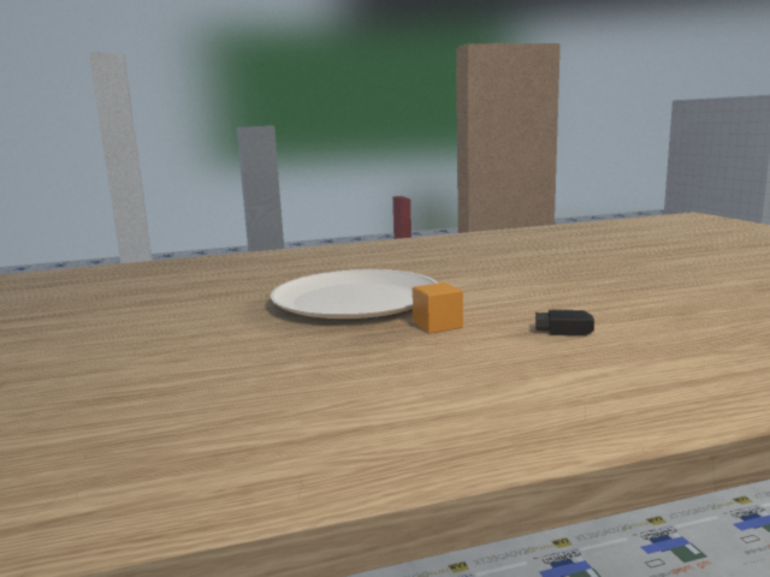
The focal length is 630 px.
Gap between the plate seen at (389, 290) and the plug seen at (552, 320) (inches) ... 3.6
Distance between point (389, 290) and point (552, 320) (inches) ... 7.1
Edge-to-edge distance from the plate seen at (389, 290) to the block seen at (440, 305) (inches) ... 0.3
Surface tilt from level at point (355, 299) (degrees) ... 0
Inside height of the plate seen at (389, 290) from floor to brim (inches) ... 0.4
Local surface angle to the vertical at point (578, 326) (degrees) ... 2
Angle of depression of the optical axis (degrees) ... 15
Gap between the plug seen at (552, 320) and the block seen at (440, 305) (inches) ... 2.2
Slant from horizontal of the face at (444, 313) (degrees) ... 90
